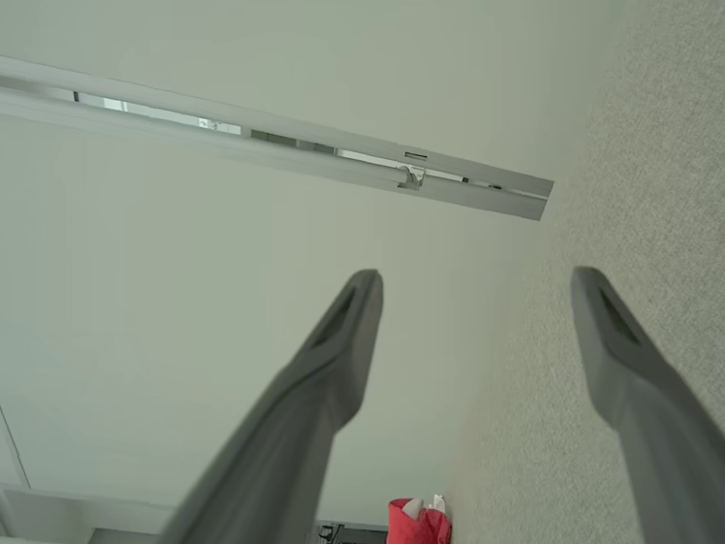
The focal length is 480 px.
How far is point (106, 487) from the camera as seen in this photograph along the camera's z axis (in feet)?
4.396

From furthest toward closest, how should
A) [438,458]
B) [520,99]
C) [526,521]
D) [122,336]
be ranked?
1. [438,458]
2. [122,336]
3. [520,99]
4. [526,521]

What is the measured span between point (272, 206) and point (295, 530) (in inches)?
31.31

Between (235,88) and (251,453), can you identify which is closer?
(251,453)

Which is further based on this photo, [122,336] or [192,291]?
[122,336]

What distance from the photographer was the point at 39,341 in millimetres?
1080

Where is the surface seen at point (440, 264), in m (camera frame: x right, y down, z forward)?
(0.141, -0.013, 0.857)

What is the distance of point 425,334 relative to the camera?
3.112 feet

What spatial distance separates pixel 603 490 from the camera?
244 mm

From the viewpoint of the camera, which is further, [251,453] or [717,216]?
[717,216]

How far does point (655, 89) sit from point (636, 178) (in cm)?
5.5

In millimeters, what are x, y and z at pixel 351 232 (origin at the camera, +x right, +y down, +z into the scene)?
(-17, -69, 845)

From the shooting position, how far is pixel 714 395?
0.172 meters

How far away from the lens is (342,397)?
8.7 cm

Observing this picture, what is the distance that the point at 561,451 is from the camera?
0.982 ft

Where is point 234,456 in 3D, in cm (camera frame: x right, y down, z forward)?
(-1.7, 2.5, 7.1)

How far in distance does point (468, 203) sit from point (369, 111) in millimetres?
218

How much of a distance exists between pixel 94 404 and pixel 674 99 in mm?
1252

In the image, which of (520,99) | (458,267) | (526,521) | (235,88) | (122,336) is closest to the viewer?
(526,521)

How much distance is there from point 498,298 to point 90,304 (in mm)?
768

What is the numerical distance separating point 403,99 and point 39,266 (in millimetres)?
729

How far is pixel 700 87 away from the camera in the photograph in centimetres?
20.6

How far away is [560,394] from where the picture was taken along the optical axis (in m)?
0.313
